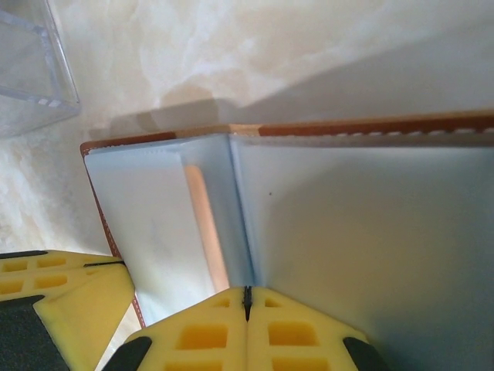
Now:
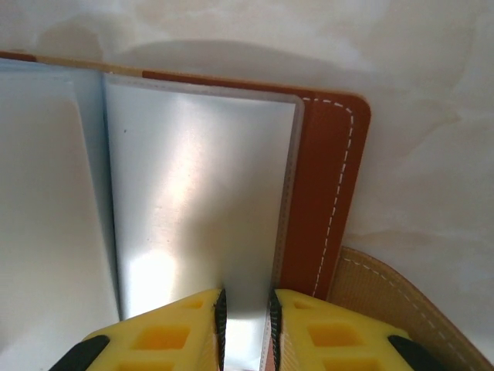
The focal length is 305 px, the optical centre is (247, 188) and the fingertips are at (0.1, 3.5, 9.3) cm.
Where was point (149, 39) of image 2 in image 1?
[263, 89]
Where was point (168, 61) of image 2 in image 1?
[286, 109]
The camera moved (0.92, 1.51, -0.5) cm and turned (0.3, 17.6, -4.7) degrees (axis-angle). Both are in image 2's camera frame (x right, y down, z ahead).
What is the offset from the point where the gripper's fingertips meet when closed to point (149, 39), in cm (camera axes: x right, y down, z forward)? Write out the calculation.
Match in image 1: (263, 89)
Lens distortion: small
Corrected for the turn = (263, 89) rotated by (-0.3, -17.6, 4.7) degrees = (176, 86)
Disparity in y = 86 - 39 = 47 px
Pixels from centre = 86 - 188 = -102 px
Depth = (focal length × move down - pixels from centre × move ahead) / disparity = (305 × 1.51 - (-102) × (-0.5)) / 47 = (460.55 - 51) / 47 = 409.55 / 47 = 8.7 cm
Right of the camera = (x - centre x) × depth / focal length = (149 - 247) × 8.7 / 305 = -2.8 cm
Down from the camera = (y - centre y) × depth / focal length = (39 - 188) × 8.7 / 305 = -4.3 cm
Offset = (right, down, depth) - fingertips = (-2.8, -4.3, 8.7) - (0.1, 3.5, 9.3) = (-2.9, -7.8, -0.6) cm
Between the fingers? no
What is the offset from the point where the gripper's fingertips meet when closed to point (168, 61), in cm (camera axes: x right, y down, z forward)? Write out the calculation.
Match in image 1: (286, 109)
Lens distortion: small
Corrected for the turn = (286, 109) rotated by (-0.3, -17.6, 4.7) degrees = (198, 110)
Disparity in y = 110 - 61 = 49 px
Pixels from centre = 110 - 188 = -78 px
Depth = (focal length × move down - pixels from centre × move ahead) / disparity = (305 × 1.51 - (-78) × (-0.5)) / 49 = (460.55 - 39) / 49 = 421.55 / 49 = 8.6 cm
Right of the camera = (x - centre x) × depth / focal length = (168 - 247) × 8.6 / 305 = -2.2 cm
Down from the camera = (y - centre y) × depth / focal length = (61 - 188) × 8.6 / 305 = -3.6 cm
Offset = (right, down, depth) - fingertips = (-2.2, -3.6, 8.6) - (0.1, 3.5, 9.3) = (-2.3, -7.1, -0.7) cm
Between the fingers? no
